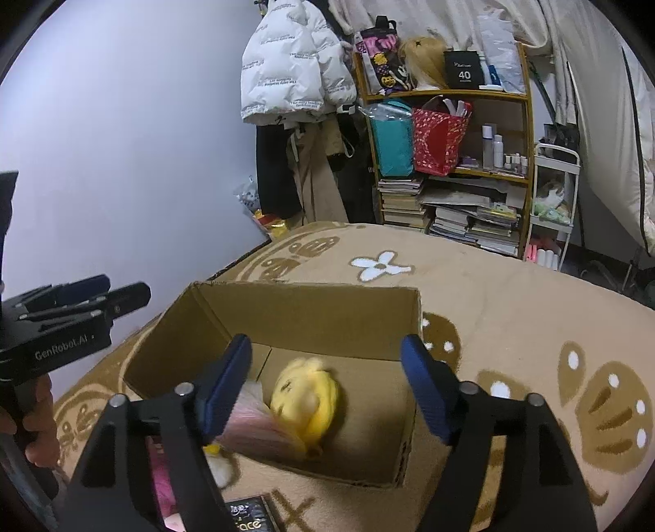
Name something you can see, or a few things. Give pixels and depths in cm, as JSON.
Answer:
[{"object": "yellow plush", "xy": [305, 395], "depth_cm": 19.8}, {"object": "box", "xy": [310, 303], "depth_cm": 22.5}]

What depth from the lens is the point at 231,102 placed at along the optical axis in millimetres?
1003

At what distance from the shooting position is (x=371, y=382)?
0.782 feet

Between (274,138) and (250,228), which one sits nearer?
(274,138)

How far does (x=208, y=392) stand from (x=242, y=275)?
1.496 ft

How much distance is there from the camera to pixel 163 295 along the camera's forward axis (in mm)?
1044

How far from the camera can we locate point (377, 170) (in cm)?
104.2

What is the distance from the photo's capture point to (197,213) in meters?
1.079

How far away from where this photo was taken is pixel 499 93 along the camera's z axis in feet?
1.828

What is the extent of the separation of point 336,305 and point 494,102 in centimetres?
114.6

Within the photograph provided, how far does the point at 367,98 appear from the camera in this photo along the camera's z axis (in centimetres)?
85.3

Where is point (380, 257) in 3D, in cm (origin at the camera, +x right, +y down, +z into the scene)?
(9.4, -2.4, 43.6)

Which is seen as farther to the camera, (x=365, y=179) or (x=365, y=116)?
(x=365, y=179)

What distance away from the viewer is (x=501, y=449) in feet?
0.472

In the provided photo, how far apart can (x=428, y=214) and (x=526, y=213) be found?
17.60 inches

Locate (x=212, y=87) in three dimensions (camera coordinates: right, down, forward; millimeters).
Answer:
(-560, -904, 904)

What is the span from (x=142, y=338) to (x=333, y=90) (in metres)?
0.980
